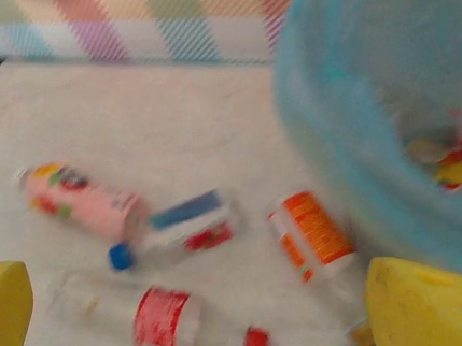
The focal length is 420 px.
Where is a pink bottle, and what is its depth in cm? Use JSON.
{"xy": [59, 190], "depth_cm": 54.0}
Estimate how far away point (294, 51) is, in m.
0.252
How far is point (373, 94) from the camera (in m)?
0.231
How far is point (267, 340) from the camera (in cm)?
39.2
